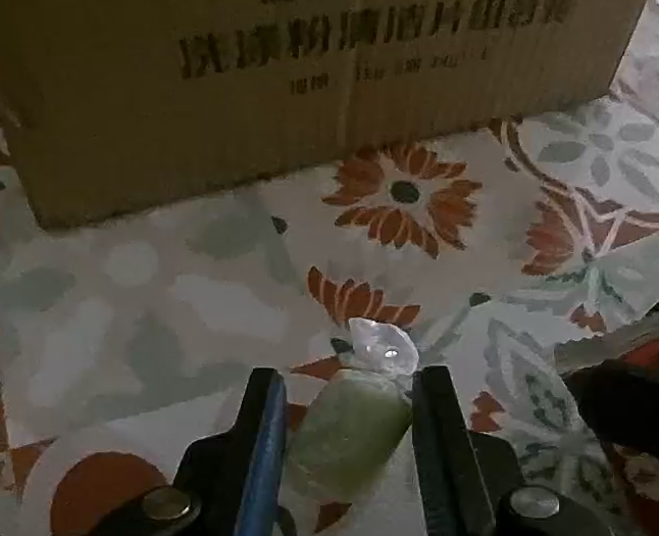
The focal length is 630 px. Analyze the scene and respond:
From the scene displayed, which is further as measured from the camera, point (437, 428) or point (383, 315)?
point (383, 315)

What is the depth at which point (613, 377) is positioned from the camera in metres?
0.118

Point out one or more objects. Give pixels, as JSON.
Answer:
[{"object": "clear twisted wrapper", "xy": [351, 438]}]

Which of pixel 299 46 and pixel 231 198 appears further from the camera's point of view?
pixel 231 198

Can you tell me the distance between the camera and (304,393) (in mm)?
160

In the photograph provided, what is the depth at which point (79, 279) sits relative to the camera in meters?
0.178

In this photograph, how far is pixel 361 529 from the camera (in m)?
0.137

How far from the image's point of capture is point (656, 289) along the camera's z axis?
186mm

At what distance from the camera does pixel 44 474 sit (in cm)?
14.0

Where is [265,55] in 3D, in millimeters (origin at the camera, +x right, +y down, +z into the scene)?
(-18, -58, 165)

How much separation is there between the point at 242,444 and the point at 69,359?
0.085m

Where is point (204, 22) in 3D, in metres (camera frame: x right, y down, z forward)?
(-0.032, -0.062, 0.149)

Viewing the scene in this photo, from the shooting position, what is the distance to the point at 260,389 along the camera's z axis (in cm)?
11.4

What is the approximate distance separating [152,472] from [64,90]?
98 millimetres

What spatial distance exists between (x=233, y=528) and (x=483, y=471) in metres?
0.039

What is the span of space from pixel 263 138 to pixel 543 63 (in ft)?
0.352

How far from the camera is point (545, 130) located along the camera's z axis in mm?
235

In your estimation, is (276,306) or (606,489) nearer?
(606,489)
